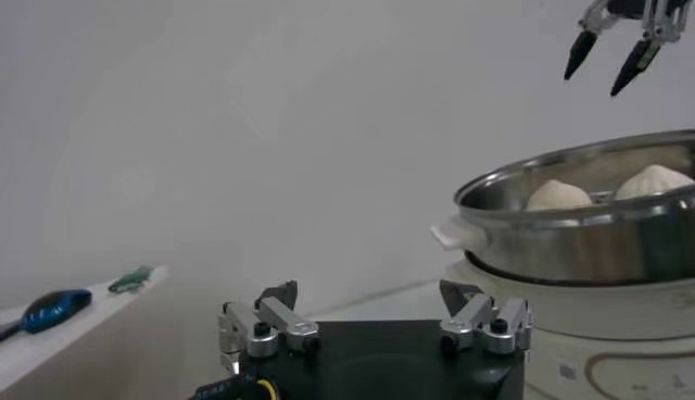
distance camera to pixel (489, 20) ... 64.6 centimeters
Euclidean pixel (489, 20)–the shiny steamer located at (576, 213) ... 49.6 centimeters
pixel (547, 310) / pixel (332, 22) distance ... 57.1 centimeters
the shiny steamer located at (576, 213) camera depth ... 29.3 centimeters
pixel (369, 295) distance from pixel (212, 63) ... 54.3 centimeters
